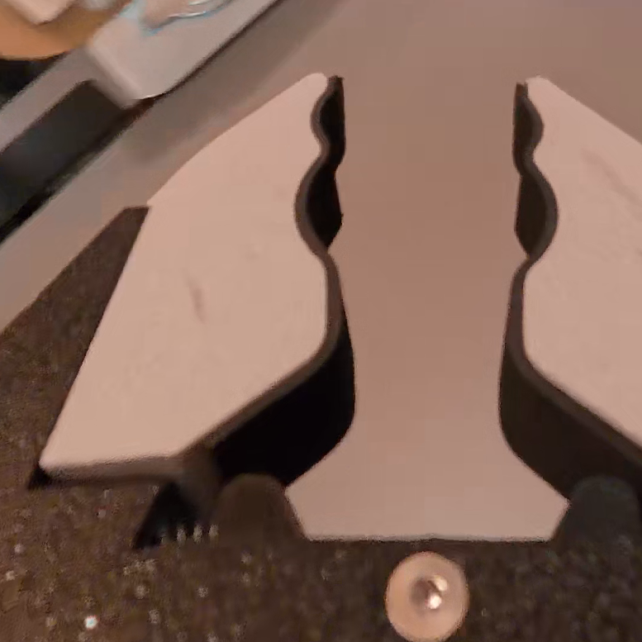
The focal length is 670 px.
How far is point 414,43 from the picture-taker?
0.383 meters

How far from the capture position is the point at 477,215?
306 millimetres

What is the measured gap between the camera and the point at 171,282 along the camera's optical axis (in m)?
0.086

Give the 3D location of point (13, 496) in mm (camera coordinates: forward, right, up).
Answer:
(71, -26, -14)

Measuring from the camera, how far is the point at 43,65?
2057 millimetres

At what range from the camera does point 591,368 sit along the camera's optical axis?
0.070 m

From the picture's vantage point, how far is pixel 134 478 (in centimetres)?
7.1

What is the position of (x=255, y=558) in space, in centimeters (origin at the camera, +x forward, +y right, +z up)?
(5.9, -0.4, -1.7)

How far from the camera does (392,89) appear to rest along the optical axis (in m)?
0.375

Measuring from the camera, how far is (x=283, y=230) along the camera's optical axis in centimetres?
9.0

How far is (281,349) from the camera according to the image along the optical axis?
3.03 inches
